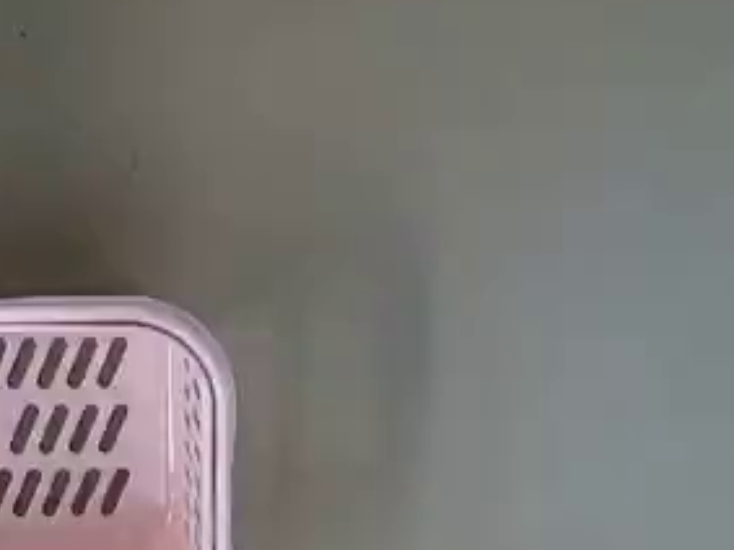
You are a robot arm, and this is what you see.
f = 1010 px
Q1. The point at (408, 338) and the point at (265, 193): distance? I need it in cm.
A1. 12.3 cm

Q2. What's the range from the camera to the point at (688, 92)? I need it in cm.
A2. 62.8 cm

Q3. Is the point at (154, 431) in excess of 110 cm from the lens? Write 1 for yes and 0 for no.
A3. 0

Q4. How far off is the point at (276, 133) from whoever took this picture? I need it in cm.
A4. 59.0 cm

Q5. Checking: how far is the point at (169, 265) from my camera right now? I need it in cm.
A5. 58.8 cm

